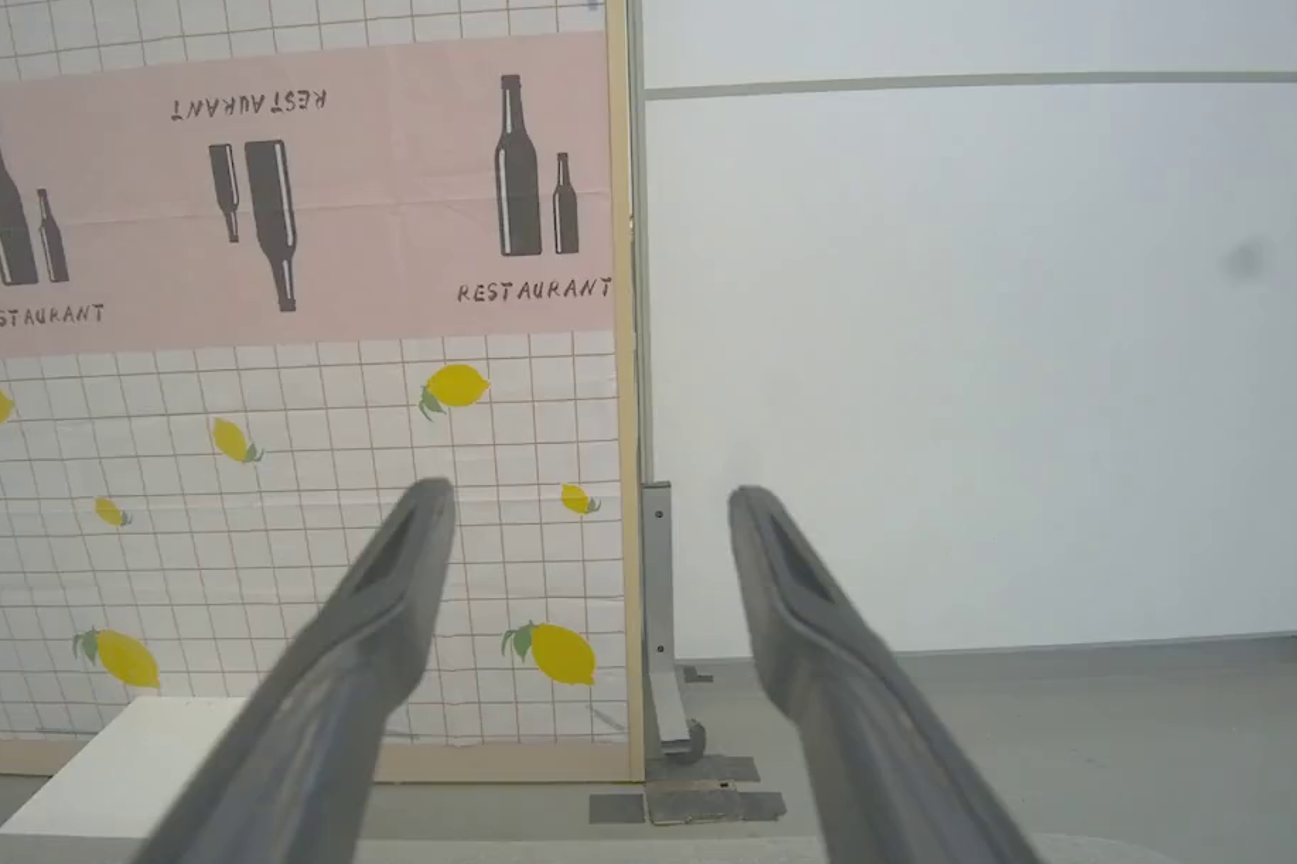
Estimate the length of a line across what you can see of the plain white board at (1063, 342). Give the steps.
Actual span ≈ 79.1 cm
Endpoints: (1055, 87), (1074, 642)
Span in the image = √((1074 − 1055)² + (642 − 87)²) = 555 px
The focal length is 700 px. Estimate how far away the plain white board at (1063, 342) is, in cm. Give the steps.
Distance = focal length × actual span / span in the image = 700 × 79.1 / 555 = 99.8 cm
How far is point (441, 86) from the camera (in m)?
0.74
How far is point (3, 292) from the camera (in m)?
0.81
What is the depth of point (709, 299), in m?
0.95
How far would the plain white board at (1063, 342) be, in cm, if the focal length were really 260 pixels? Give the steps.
Distance = focal length × actual span / span in the image = 260 × 79.1 / 555 = 37.1 cm
